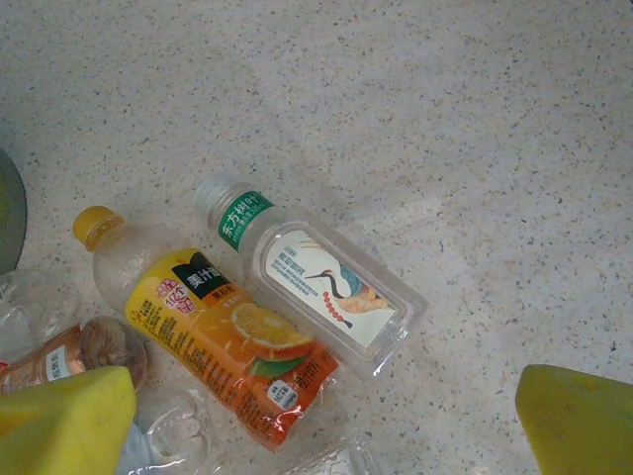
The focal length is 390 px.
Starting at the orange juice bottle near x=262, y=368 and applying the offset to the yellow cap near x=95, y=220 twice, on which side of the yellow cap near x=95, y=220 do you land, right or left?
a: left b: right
a: left
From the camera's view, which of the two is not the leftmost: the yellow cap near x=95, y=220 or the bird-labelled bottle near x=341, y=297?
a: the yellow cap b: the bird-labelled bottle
b: the bird-labelled bottle
